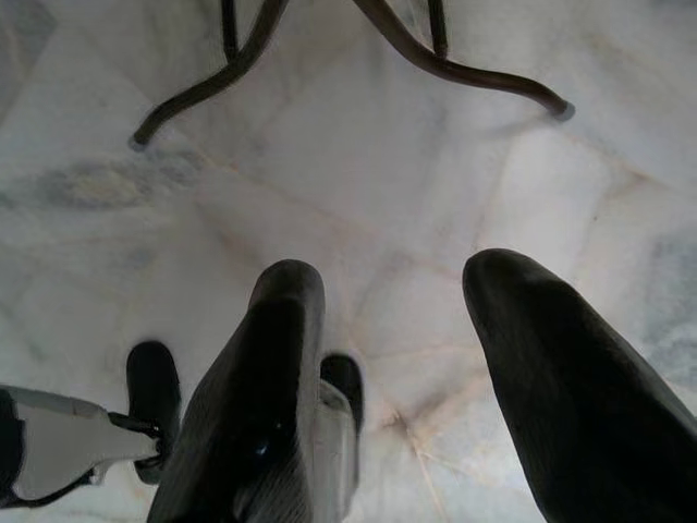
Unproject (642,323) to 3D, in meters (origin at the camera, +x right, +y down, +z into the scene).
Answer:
(0.411, 0.091, 0.612)

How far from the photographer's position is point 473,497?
0.603 meters

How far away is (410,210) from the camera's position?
631 millimetres

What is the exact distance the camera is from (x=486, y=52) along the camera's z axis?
2.092ft

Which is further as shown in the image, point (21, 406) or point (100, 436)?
point (100, 436)

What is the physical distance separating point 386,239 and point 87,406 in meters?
0.407

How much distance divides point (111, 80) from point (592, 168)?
2.385ft

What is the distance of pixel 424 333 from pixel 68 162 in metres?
0.589

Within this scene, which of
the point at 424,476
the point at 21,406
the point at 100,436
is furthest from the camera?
the point at 424,476

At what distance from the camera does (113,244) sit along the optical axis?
64.8 cm

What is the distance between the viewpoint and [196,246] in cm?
64.2

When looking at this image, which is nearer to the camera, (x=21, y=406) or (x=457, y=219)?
(x=21, y=406)

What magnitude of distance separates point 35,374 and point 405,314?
54.9 centimetres

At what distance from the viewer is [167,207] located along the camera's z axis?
647 millimetres

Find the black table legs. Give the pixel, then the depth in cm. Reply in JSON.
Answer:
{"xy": [457, 71], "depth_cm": 50.0}

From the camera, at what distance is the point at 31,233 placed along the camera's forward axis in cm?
65.5

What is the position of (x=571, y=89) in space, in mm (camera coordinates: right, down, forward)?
(321, -243, 630)

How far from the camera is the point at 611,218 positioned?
2.032ft
